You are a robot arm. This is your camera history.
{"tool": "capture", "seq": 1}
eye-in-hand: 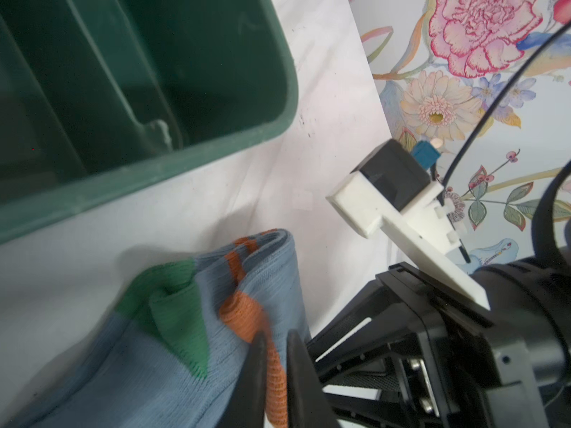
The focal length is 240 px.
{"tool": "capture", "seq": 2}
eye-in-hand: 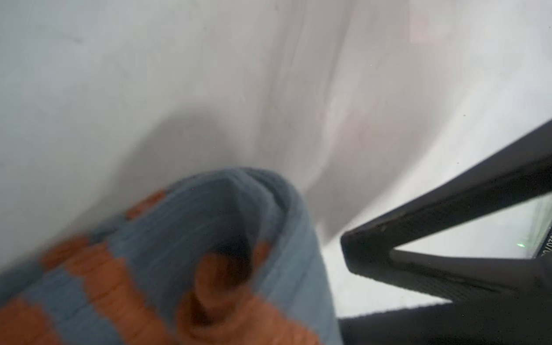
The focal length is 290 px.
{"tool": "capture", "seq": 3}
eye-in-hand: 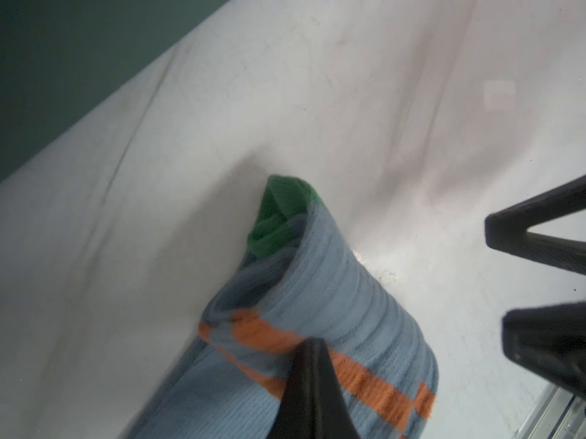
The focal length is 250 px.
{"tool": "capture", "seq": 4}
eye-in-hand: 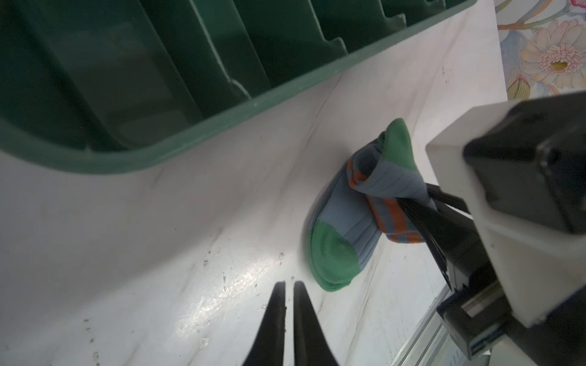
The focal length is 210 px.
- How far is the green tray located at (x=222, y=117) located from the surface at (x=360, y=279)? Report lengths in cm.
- Straight line: 21.5 centimetres.
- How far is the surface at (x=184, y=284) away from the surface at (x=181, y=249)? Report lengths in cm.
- Approximately 2.2 centimetres.
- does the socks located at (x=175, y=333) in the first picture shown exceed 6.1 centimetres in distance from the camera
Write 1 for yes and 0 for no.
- 1
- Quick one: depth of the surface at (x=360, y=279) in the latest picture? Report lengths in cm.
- Estimated at 21.8 centimetres.
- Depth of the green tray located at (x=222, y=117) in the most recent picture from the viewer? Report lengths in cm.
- I'd say 6.7 centimetres.
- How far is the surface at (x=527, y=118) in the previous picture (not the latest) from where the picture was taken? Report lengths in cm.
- Depth: 15.7 centimetres.
